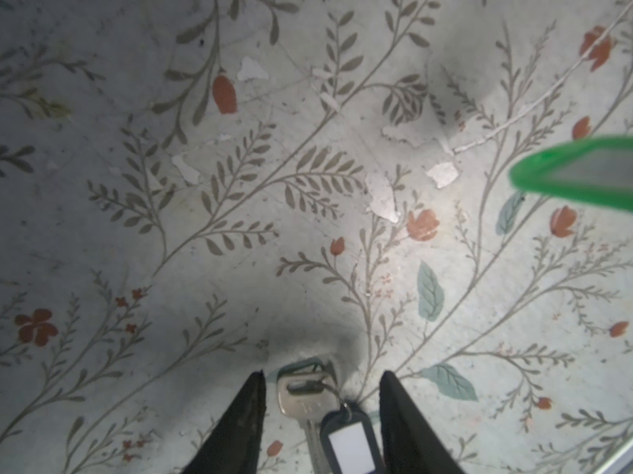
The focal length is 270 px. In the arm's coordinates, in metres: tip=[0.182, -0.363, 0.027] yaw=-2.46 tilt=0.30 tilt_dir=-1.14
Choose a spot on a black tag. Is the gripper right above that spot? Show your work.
Black tag: pixel (348, 439)
Going straight down, the gripper lands at: (314, 360)
Error right in the image ≈ 0.014 m
Error up in the image ≈ -0.033 m
Image right, in the arm's axes = (cos(yaw), sin(yaw)) = (cos(-2.46), sin(-2.46)) = (-0.777, -0.630)
Image up, in the arm's axes = (-sin(yaw), cos(yaw)) = (0.630, -0.777)
Move = error right × image right + error up × image up = 0.014 × (-0.777, -0.630) + (-0.033) × (0.630, -0.777) = (-0.032, 0.017) m
New position = tip + move = (0.182, -0.363) + (-0.032, 0.017) = (0.150, -0.346) m
Length of the move = √((-0.032)² + 0.017²) = 0.036 m
Lined up (within 0.02 m)? 0.036 ≥ 0.02, so no
